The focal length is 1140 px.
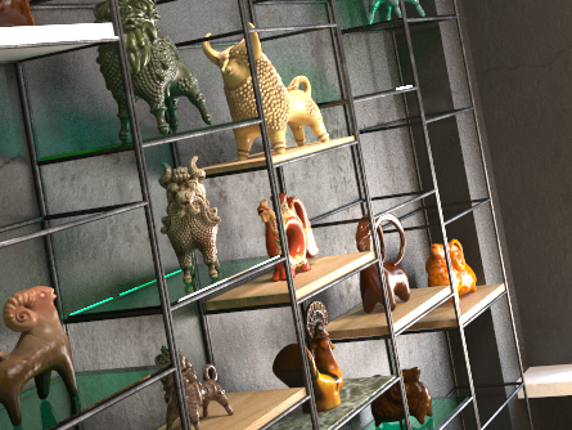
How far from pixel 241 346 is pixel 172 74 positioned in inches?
33.6

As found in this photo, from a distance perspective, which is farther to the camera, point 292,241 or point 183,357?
point 292,241

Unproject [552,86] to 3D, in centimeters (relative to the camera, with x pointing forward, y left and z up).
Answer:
(426, -101, 48)

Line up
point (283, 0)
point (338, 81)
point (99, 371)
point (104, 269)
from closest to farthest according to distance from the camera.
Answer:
1. point (99, 371)
2. point (104, 269)
3. point (283, 0)
4. point (338, 81)

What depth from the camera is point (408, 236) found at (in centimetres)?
411

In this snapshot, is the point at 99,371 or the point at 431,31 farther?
the point at 431,31

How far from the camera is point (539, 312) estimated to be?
4451 mm

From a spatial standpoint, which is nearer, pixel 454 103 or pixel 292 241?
pixel 292 241

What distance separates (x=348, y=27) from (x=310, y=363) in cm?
134

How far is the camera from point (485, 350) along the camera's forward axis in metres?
4.27

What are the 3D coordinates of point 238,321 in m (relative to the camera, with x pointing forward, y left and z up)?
(3.11, 0.12, -0.27)

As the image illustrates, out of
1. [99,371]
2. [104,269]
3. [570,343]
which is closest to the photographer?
[99,371]

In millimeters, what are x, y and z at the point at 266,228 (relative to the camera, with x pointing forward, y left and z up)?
(3040, 48, -33)

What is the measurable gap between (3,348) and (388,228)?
1840 millimetres

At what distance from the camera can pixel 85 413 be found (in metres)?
2.17

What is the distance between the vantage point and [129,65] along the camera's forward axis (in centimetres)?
249

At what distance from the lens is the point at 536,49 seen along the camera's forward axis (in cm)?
426

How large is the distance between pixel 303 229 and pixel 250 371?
15.4 inches

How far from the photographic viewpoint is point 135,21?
8.13 feet

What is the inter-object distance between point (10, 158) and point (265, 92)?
73 centimetres

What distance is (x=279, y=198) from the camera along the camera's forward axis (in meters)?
3.07

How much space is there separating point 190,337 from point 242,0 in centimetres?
84

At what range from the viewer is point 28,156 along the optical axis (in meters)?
2.49
